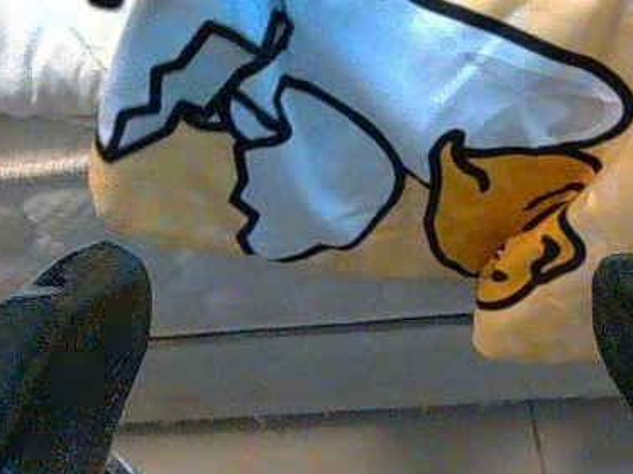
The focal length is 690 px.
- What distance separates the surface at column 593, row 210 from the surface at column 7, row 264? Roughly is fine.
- About 0.36 m apart.
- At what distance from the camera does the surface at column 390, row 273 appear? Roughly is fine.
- About 0.41 m.
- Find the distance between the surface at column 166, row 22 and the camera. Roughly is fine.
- It's 0.31 m away.
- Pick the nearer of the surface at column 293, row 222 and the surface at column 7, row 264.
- The surface at column 293, row 222 is nearer the lens.
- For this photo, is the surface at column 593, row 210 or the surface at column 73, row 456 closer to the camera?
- That's the surface at column 73, row 456.
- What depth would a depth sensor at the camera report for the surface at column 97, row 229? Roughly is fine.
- That's 0.42 m.
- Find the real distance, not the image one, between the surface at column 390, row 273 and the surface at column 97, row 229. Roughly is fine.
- Estimated: 0.18 m.
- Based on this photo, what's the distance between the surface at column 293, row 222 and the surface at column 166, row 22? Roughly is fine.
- Around 0.13 m, point to point.
